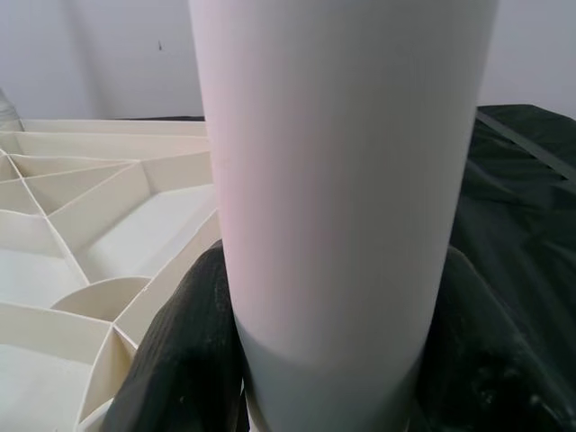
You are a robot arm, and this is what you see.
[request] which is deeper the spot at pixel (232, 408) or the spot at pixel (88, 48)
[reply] the spot at pixel (88, 48)
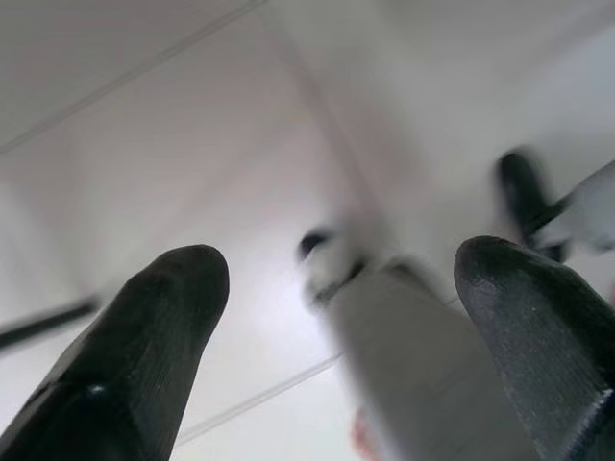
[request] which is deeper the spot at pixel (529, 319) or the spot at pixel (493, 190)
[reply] the spot at pixel (493, 190)
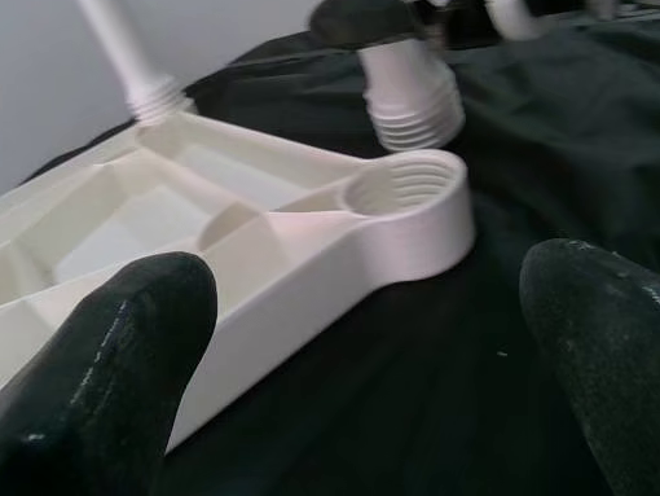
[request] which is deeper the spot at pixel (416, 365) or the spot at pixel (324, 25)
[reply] the spot at pixel (324, 25)
